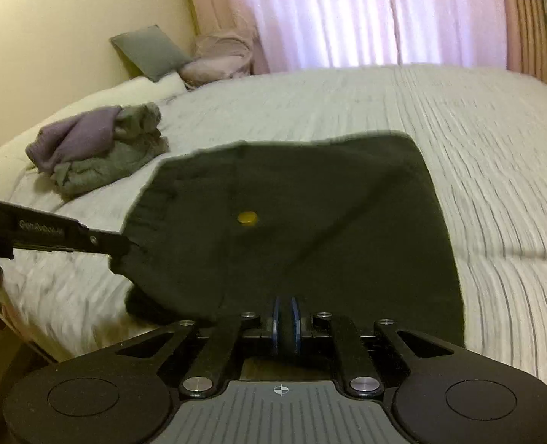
Query: For this image, determine the depth of pixel <285, 10>. In centimeters, please.
Result: 159.0 cm
Query: farther from camera: pixel <417, 245> than pixel <353, 363>? Reply YES or NO.
Result: YES
Query: Estimate the distance from the camera to pixel <445, 67>. In centimeters, please.
Result: 97.6 cm
Query: Identify the one closer to the camera: pixel <193, 89> or pixel <366, 216>.
Result: pixel <366, 216>
Query: Camera-to-pixel <473, 274> range? In centimeters, please.
Result: 18.3 cm
Query: Checking: how far is pixel <285, 10> from pixel <445, 67>? In centimeters, please.
Result: 121.6 cm
